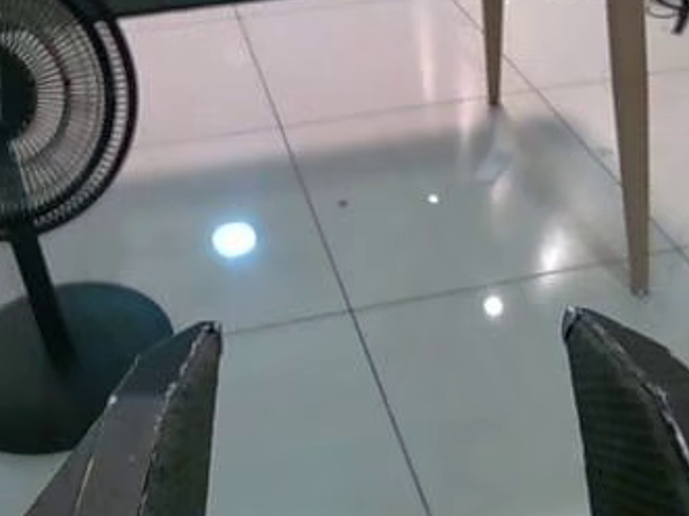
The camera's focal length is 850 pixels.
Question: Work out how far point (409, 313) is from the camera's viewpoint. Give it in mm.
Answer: 1205 millimetres

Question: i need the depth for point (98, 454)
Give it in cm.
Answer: 8.0 centimetres

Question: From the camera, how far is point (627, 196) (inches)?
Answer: 45.1 inches

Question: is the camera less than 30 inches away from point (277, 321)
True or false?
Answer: false

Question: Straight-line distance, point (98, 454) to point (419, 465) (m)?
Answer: 0.957 metres

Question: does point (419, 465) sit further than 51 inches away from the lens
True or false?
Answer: false

